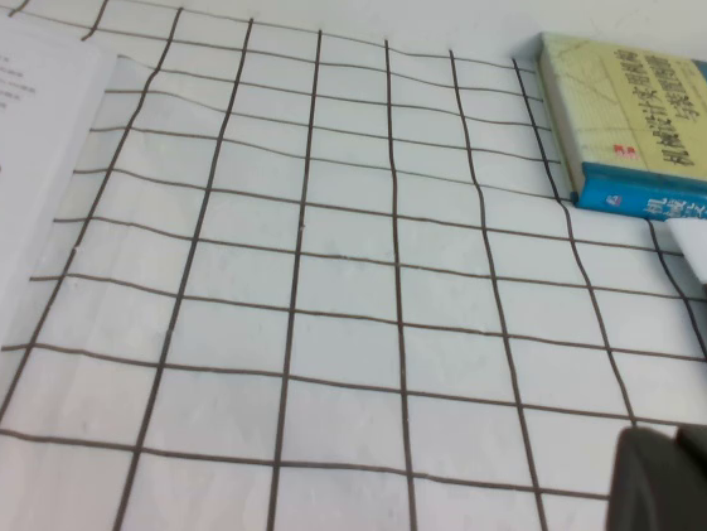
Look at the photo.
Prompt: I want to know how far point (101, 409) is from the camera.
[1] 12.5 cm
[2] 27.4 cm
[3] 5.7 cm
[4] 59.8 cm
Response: 2

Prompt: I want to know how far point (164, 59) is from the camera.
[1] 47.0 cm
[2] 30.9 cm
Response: 1

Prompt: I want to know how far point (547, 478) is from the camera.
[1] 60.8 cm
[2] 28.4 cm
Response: 2

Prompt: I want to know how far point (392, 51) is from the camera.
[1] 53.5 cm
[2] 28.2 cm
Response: 1

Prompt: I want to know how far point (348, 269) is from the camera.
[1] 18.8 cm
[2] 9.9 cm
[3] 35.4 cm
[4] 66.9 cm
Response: 3

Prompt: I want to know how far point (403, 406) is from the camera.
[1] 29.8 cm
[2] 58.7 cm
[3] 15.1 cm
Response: 1

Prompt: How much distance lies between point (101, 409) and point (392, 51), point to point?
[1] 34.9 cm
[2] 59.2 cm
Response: 1

